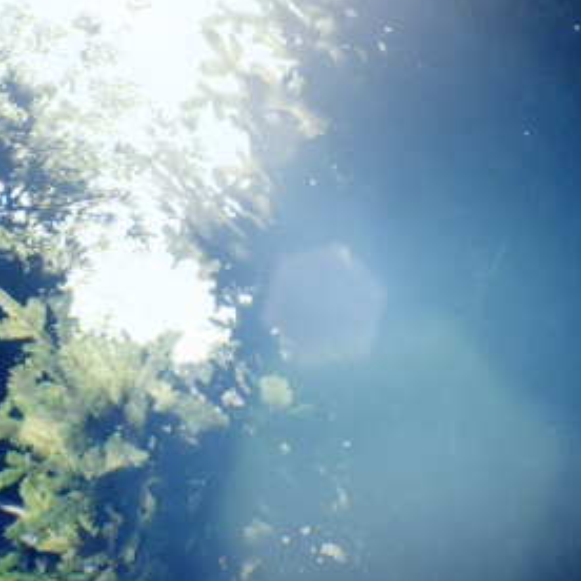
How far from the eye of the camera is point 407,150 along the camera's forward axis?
17.6 ft

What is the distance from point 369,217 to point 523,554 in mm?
2268

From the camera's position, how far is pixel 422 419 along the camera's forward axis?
400cm

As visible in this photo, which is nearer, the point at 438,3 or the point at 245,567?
the point at 245,567

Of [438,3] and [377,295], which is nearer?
[377,295]

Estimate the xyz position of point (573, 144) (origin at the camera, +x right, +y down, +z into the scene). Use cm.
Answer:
(174, -91, 406)

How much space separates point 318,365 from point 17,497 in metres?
26.5

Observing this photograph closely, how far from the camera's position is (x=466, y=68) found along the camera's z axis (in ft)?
13.9

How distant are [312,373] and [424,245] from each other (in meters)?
1.61

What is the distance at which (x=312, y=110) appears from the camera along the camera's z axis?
491 centimetres

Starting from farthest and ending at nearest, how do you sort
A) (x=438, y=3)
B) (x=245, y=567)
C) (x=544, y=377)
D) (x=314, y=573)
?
(x=438, y=3) → (x=314, y=573) → (x=245, y=567) → (x=544, y=377)

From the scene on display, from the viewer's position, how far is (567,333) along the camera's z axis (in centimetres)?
470

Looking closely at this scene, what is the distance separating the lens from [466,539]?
423 cm

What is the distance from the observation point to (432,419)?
3912mm

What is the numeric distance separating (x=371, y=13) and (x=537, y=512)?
126 inches

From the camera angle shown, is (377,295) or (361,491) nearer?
(377,295)

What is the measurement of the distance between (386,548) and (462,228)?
7.49 feet

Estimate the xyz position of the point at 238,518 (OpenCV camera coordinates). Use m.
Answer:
(-0.30, 1.30, 4.14)

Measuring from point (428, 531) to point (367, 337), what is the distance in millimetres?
1028

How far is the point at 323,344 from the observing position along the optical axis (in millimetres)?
5265

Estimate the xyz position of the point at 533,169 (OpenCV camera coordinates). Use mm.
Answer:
(1613, -816, 4396)

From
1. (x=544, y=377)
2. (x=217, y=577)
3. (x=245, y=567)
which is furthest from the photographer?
(x=245, y=567)

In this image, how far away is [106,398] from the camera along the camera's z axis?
328cm
